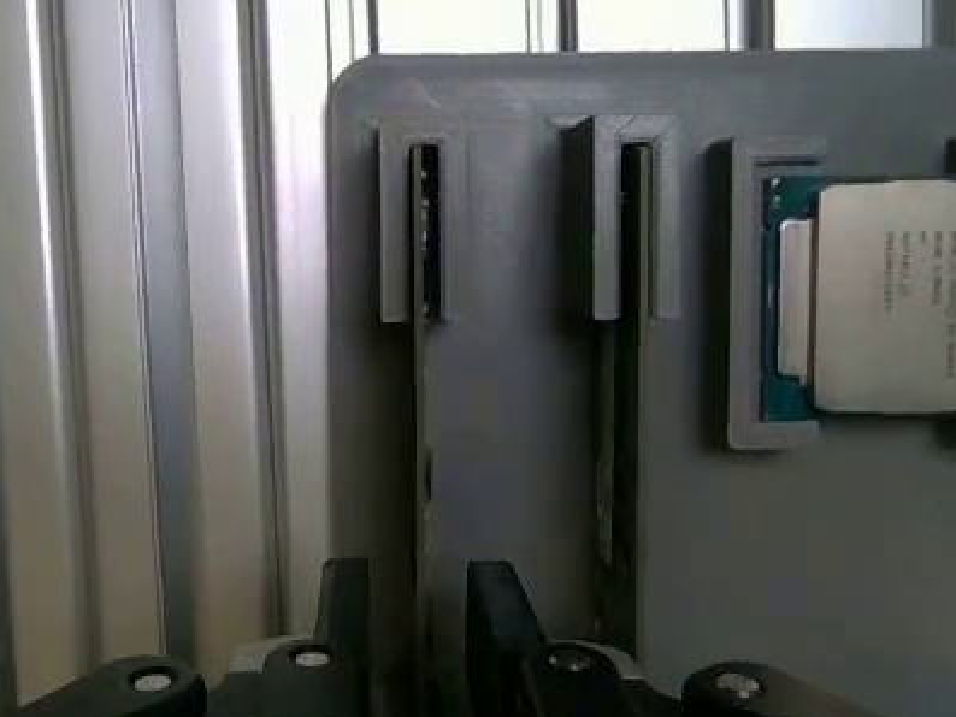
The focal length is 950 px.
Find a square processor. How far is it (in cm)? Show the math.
Pixel: (904, 306)
Endpoints: (909, 181), (909, 415)
Span in pixels = 415 - 181 = 234 px
Real span ≈ 4.2 cm
Depth = focal length × real span / span in pixels = 950 × 4.2 / 234 = 17.1 cm
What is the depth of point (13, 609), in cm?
19.7
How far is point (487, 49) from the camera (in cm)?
18.8
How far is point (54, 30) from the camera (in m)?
0.192
